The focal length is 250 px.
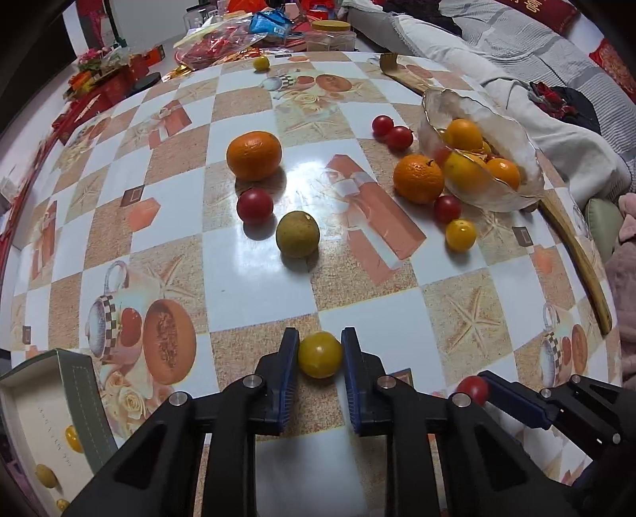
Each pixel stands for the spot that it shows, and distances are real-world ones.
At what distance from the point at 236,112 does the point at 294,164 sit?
10.5cm

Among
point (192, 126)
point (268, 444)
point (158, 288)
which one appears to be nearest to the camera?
point (268, 444)

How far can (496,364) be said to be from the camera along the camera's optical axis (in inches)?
4.90

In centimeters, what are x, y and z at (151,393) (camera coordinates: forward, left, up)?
(11.0, 10.3, -7.5)

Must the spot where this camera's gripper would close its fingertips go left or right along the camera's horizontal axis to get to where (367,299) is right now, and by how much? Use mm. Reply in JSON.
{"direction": "right", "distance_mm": 27}

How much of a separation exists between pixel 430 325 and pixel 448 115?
0.20m

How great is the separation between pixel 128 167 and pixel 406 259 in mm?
265

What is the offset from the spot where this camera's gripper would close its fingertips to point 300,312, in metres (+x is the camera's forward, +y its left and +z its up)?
(0.003, 0.011, 0.012)

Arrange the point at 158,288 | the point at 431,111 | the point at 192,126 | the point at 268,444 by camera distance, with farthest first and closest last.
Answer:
1. the point at 192,126
2. the point at 431,111
3. the point at 158,288
4. the point at 268,444

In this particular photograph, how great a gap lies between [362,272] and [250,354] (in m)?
0.08

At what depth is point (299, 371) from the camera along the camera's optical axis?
0.12 metres

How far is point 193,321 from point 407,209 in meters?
0.16

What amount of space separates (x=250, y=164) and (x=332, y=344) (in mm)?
119

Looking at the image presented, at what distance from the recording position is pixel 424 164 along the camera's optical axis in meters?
0.14

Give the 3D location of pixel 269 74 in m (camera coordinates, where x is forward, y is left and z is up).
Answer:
(0.231, 0.064, 0.247)

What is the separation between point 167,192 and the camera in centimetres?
16.1

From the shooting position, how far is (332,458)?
105 millimetres

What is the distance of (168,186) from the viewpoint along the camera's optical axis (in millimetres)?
163

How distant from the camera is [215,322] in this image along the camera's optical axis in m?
0.13

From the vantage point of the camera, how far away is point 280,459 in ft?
0.34

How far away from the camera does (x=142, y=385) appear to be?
0.11m

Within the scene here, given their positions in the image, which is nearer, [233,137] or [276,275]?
[276,275]

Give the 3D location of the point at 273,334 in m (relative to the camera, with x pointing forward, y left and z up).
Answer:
(0.129, 0.026, -0.034)

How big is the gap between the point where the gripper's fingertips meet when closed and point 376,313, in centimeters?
3.4

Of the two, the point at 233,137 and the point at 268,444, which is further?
the point at 233,137

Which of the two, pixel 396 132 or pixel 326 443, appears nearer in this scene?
pixel 326 443

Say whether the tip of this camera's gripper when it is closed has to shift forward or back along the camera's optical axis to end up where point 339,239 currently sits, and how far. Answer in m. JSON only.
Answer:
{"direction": "forward", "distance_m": 0.020}
